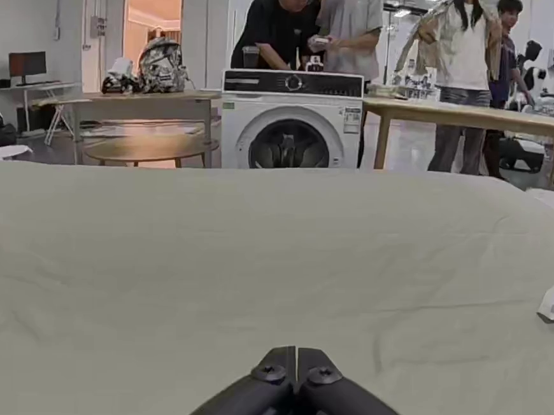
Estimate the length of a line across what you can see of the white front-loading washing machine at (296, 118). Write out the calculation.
Physical size ≈ 58.3 cm
Edge pixels: (221, 118), (361, 118)
Size in pixels = 361 − 221 = 140 px
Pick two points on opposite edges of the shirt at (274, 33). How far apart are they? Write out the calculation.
Physical size ≈ 37.5 cm
Edge pixels: (243, 28), (307, 40)
Size in pixels = √((307 − 243)² + (40 − 28)²) = 65 px
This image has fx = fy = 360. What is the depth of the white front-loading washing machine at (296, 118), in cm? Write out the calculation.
Depth = focal length × physical size ÷ size in pixels = 360 × 58.3 ÷ 140 = 149.9 cm
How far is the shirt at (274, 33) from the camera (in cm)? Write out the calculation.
Depth = focal length × physical size ÷ size in pixels = 360 × 37.5 ÷ 65 = 207.7 cm
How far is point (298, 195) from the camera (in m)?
0.798
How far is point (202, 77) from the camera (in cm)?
606.7
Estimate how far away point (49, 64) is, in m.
5.012
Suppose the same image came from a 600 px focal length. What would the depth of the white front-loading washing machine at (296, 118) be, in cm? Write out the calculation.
Depth = focal length × physical size ÷ size in pixels = 600 × 58.3 ÷ 140 = 249.9 cm
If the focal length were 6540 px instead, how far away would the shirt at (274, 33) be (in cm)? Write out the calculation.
Depth = focal length × physical size ÷ size in pixels = 6540 × 37.5 ÷ 65 = 3773.1 cm
